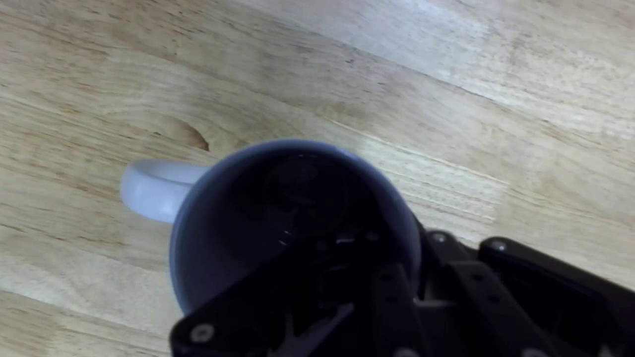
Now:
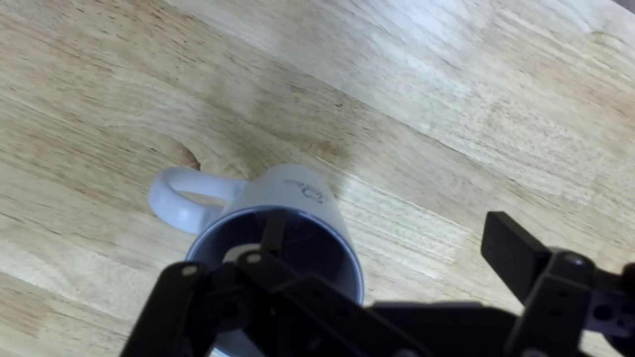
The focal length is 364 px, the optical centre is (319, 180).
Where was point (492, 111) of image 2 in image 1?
[514, 48]
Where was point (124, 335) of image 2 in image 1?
[141, 347]
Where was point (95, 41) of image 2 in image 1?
[86, 23]
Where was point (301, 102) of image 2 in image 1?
[309, 62]
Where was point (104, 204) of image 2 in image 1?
[109, 200]
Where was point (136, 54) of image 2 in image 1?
[130, 32]
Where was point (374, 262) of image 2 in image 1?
hidden
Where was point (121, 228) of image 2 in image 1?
[129, 226]
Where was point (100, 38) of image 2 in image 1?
[92, 20]
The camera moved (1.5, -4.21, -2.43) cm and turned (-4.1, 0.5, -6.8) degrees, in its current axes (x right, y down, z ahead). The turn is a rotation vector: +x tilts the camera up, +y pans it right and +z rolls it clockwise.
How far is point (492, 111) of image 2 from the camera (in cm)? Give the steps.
Match in image 1: (514, 48)
Lens distortion: small
Without the rotation = (514, 48) rotated by (4.1, -0.5, 6.8) degrees = (531, 43)
Disparity in y = 43 - 111 = -68 px
Pixels from centre = 43 - 180 = -137 px
Depth = (focal length * move down - pixels from centre * move ahead) / disparity = (364 * (-4.21) - (-137) * (-2.43)) / (-68) = (-1532.44 - 332.91) / (-68) = -1865.35 / (-68) = 27.4 cm
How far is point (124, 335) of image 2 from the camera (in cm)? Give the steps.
Match in image 1: (141, 347)
Lens distortion: small
Without the rotation = (141, 347) rotated by (4.1, -0.5, 6.8) degrees = (125, 296)
Disparity in y = 296 - 335 = -39 px
Pixels from centre = 296 - 180 = 116 px
Depth = (focal length * move down - pixels from centre * move ahead) / disparity = (364 * (-4.21) - 116 * (-2.43)) / (-39) = (-1532.44 - (-281.88)) / (-39) = -1250.56 / (-39) = 32.1 cm
